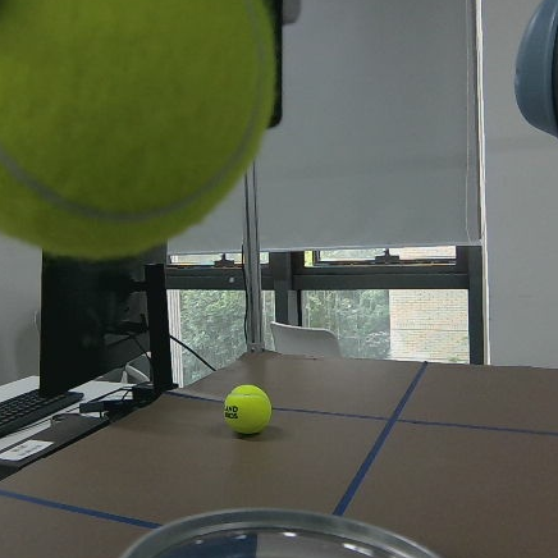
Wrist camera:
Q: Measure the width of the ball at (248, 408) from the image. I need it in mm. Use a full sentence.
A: Measured across, the ball at (248, 408) comes to 66 millimetres.
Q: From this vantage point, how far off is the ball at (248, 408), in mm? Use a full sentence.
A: From where the picture was taken, the ball at (248, 408) is about 835 millimetres away.
